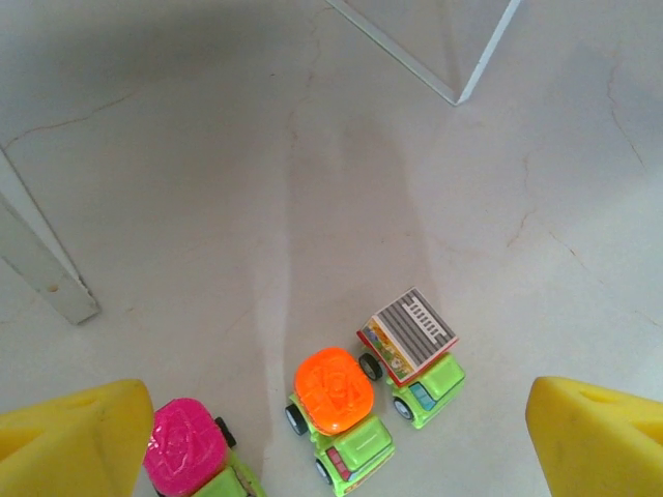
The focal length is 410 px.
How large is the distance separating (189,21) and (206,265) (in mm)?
214

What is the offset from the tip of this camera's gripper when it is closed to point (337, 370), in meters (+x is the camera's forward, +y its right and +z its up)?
(0.060, 0.000, -0.011)

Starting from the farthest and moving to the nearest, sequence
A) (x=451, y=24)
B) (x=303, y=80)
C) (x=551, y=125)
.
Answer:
(x=451, y=24), (x=551, y=125), (x=303, y=80)

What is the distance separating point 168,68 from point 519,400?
29.4cm

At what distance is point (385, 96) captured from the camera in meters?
0.30

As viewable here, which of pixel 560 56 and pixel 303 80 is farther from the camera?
pixel 560 56

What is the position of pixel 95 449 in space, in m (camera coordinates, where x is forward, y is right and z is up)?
(0.074, -0.044, -0.037)

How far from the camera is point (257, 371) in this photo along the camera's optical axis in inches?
7.20

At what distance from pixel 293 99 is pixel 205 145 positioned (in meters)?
0.07

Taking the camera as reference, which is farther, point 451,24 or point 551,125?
point 451,24

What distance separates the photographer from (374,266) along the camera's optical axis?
222mm

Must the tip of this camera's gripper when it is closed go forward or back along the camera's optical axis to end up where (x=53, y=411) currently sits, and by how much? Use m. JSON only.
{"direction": "back", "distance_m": 0.019}

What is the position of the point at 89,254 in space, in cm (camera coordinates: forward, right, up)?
(19.8, -11.9, -0.3)

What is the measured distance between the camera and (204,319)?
7.53 inches

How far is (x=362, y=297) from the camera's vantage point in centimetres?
21.1

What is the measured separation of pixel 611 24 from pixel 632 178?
0.24 meters

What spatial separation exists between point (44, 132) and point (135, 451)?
220 millimetres

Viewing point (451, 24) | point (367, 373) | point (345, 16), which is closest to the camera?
point (367, 373)

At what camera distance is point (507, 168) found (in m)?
0.28

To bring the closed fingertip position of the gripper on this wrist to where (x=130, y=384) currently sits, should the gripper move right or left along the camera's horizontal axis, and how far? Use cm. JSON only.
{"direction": "left", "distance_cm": 4.5}

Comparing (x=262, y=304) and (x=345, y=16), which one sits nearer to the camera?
(x=262, y=304)

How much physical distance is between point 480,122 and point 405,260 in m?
0.14

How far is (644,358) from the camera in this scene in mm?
220

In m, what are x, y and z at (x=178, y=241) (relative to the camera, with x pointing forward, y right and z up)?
(0.210, -0.079, 0.003)

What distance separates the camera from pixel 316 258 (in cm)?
21.9

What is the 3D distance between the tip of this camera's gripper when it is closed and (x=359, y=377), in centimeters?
6.3

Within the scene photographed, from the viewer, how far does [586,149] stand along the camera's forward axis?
308 millimetres
